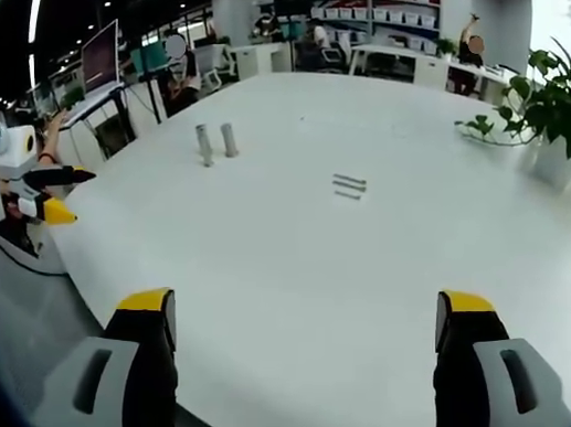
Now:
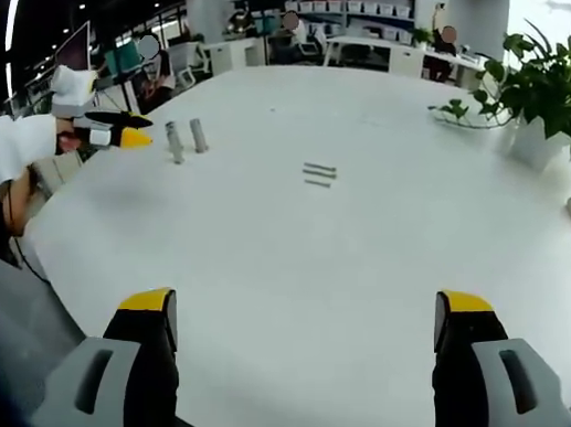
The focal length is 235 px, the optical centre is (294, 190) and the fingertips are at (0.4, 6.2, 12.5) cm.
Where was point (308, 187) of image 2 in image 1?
[336, 198]
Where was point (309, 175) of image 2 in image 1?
[339, 187]
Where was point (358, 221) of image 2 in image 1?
[385, 234]
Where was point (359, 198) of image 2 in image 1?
[386, 211]
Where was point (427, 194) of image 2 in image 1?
[452, 211]
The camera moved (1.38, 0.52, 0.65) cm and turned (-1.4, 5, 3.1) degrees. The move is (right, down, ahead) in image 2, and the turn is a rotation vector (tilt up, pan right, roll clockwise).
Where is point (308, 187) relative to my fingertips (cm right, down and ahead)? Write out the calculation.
In image 1: (336, 198)
Lens distortion: small
Corrected for the turn = (336, 198) rotated by (1.4, -5, -3.1) degrees = (315, 190)
Parallax in x = 315 - 308 = 7 px, too small to triangulate
Estimated depth ≈ 33.0 cm
Right of the camera = (x - centre x) × depth / focal length = (308 - 294) × 33.0 / 235 = 2.0 cm
Down from the camera = (y - centre y) × depth / focal length = (187 - 190) × 33.0 / 235 = -0.4 cm
Offset = (right, down, depth) - fingertips = (2.0, -0.4, 33.0) - (0.4, 6.2, 12.5) = (1.6, -6.6, 20.5) cm
Between the fingers? no
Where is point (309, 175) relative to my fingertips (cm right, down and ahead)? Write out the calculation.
In image 1: (339, 187)
Lens distortion: small
Corrected for the turn = (339, 187) rotated by (1.4, -5, -3.1) degrees = (318, 179)
Parallax in x = 318 - 309 = 9 px, too small to triangulate
Estimated depth ≈ 35.1 cm
Right of the camera ≈ 2.4 cm
Down from the camera ≈ -2.2 cm
Offset = (right, down, depth) - fingertips = (2.4, -2.2, 35.1) - (0.4, 6.2, 12.5) = (2.0, -8.4, 22.6) cm
Between the fingers? no
